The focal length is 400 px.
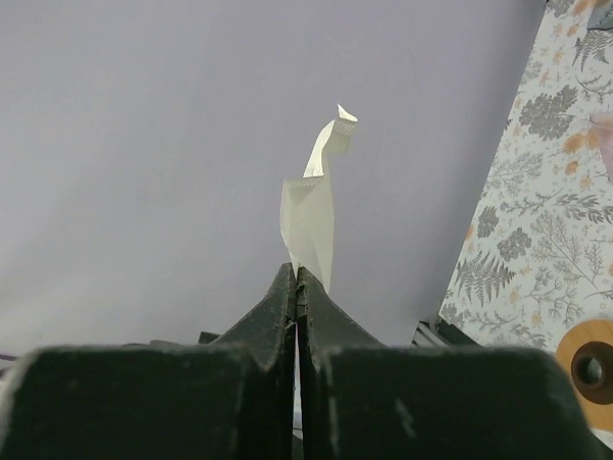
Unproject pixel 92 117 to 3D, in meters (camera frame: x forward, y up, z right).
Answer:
(0.692, 0.197, -0.377)

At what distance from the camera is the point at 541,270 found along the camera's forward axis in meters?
0.587

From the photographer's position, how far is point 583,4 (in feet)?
2.111

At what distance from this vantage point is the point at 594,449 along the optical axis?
30mm

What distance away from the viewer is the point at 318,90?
0.752 m

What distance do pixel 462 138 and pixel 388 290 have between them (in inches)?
13.69

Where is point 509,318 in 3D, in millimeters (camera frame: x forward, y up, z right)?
(621, -138, 316)

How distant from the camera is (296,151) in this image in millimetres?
762

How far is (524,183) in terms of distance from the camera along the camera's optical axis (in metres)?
0.668

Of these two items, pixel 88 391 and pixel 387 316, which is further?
pixel 387 316

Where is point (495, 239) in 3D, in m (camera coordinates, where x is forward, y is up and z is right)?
(0.701, -0.016, 0.331)

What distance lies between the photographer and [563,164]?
597 millimetres

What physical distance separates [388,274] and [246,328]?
0.772 metres

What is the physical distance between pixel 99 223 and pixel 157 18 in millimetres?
378

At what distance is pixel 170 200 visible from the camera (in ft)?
2.418

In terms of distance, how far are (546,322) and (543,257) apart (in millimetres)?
97

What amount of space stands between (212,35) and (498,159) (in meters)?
0.573

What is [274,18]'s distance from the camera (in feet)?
2.356

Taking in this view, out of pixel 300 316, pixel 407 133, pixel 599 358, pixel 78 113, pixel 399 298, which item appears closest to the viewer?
pixel 300 316

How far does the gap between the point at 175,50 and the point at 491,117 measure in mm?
628

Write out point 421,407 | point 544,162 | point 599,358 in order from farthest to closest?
point 544,162 → point 599,358 → point 421,407

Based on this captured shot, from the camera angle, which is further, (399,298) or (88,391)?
(399,298)

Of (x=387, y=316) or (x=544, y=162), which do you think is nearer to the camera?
(x=544, y=162)
